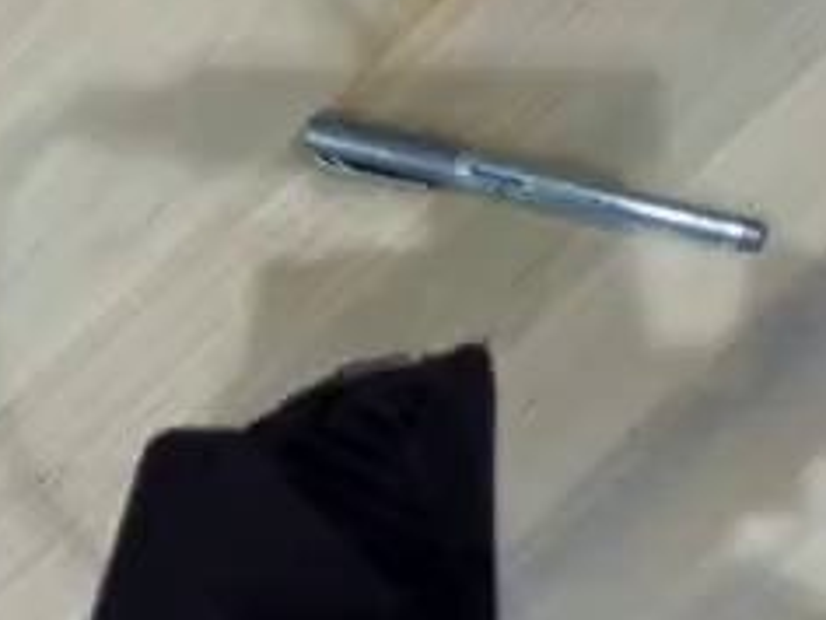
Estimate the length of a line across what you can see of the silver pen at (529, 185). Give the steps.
True span ≈ 14.4 cm
Edges: (301, 134), (768, 240)
Apparent span = √((768 − 301)² + (240 − 134)²) = 479 px
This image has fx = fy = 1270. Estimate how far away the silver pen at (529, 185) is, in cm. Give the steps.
Distance from the camera = focal length × true span ÷ apparent span = 1270 × 14.4 ÷ 479 = 38.2 cm
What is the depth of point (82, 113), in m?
0.375
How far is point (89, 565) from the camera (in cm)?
38.5
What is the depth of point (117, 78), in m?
0.375
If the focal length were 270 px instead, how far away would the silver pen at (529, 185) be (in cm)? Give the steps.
Distance from the camera = focal length × true span ÷ apparent span = 270 × 14.4 ÷ 479 = 8.1 cm
